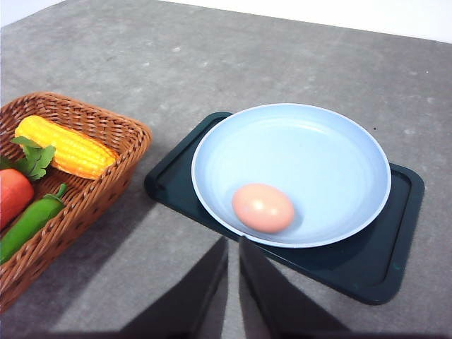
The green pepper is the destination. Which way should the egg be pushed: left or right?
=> left
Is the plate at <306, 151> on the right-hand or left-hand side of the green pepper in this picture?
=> right
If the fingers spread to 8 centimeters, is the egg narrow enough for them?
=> yes
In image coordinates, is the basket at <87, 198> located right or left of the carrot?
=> right
